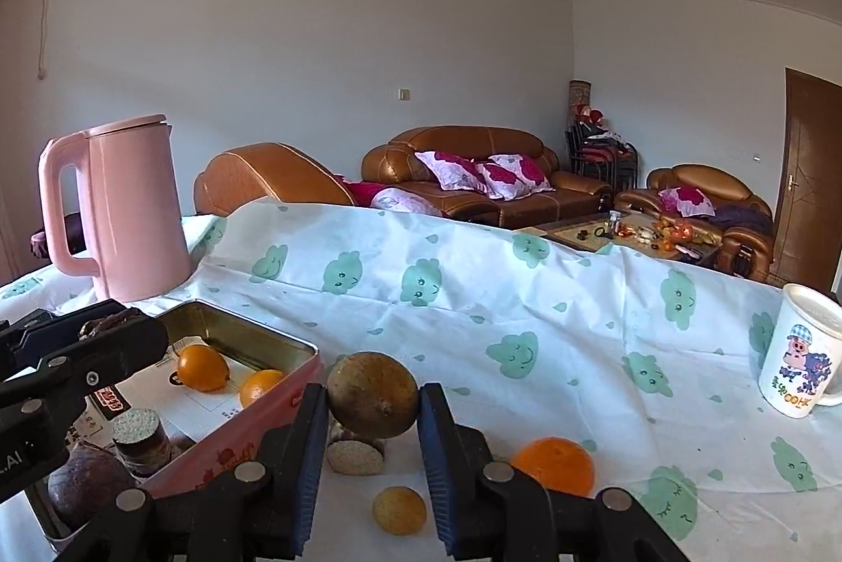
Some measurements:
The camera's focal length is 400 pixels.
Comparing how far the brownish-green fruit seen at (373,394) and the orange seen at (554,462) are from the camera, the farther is the orange.
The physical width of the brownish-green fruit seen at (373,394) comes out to 1.0 inches.
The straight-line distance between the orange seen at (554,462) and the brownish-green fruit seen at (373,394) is 5.0 inches.
